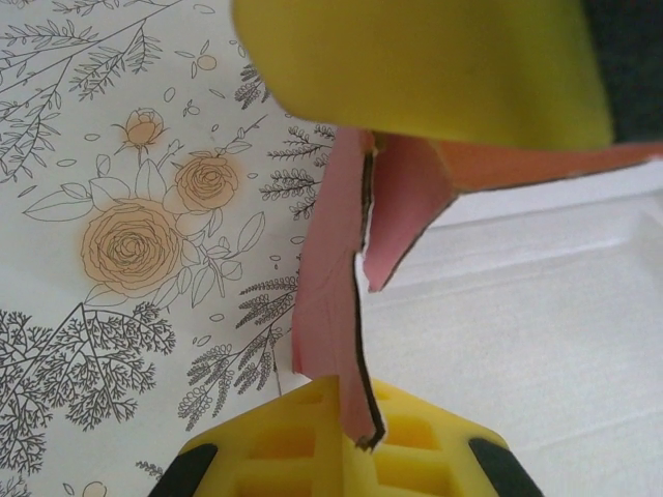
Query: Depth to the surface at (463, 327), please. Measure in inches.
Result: 7.1 in
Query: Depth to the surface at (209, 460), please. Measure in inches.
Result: 2.4 in
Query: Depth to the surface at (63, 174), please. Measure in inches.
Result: 6.7 in
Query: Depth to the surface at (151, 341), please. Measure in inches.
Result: 6.2 in
